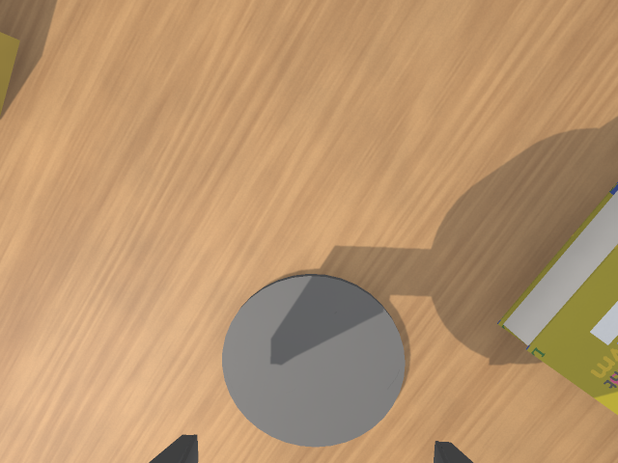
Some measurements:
Q1. Is the arm lined up on the coaster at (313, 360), give or take 0.03 meters?
[A] Yes [B] No
A1. A

Q2. How much more forward travel do the fingers need to be level with the coaster?
[A] 0.021 meters [B] 0.069 meters [C] 0.011 meters [D] 0.038 meters
A2. D

Q3. How big a vertical shift, in the tool frame, aims the gripper at the spot at (387, 91)?
[A] 0.144 meters down [B] 0.144 meters up
A3. B

Q4. Do the fingers need to come up or go down in the wrist cam's view to aim at the spot at (593, 333)?
[A] down [B] up
A4. B

Q5. State the distance between the gripper fingertips and the spot at (532, 183).
[A] 0.148 meters [B] 0.317 meters
A5. A

Q6. What is the remaining forward travel for the fingers to reach the spot at (593, 333) in meters?
A6. 0.012 meters

Q7. Would moving the gripper 0.09 meters in its pointing direction leave it still before the spot at (387, 91)?
[A] Yes [B] No
A7. B

